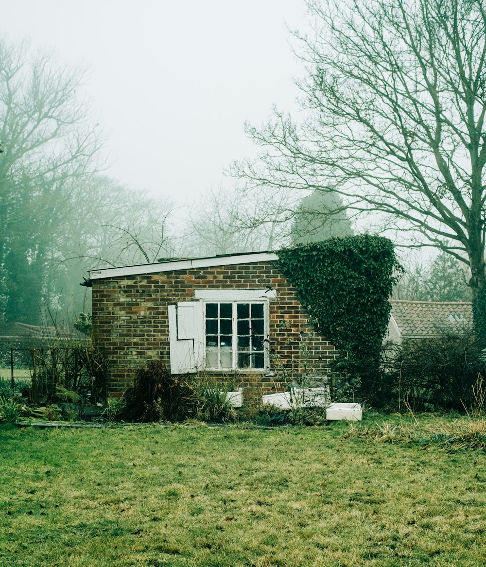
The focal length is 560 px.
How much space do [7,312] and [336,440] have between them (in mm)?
30911

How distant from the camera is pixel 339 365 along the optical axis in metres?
11.7

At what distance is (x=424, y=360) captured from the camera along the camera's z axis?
37.1 feet

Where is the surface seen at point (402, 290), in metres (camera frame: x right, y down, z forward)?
(10.34, 0.44, 36.44)

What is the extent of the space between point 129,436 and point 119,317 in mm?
3776

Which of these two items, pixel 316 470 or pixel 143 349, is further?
pixel 143 349

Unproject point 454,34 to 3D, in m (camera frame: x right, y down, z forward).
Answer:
(6.87, -8.10, 18.28)

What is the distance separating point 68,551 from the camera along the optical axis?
4.18 metres

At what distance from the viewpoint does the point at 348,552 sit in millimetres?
4078

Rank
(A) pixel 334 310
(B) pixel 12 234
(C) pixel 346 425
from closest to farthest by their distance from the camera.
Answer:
(C) pixel 346 425 → (A) pixel 334 310 → (B) pixel 12 234

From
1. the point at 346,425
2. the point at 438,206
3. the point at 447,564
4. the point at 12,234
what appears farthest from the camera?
the point at 12,234

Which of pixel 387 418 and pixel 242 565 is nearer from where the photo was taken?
pixel 242 565

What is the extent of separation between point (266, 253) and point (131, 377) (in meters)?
3.88

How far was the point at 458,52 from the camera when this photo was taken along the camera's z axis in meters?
18.6

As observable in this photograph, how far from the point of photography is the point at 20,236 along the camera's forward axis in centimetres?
3494

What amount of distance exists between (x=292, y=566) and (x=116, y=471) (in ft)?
10.7

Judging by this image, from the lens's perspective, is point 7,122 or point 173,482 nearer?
point 173,482

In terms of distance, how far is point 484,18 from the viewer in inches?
706

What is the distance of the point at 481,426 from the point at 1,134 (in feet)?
119

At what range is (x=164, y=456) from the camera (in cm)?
729

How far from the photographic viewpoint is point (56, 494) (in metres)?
5.65

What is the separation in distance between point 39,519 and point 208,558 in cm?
177

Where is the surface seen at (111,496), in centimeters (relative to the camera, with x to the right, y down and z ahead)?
(-129, 209, 552)
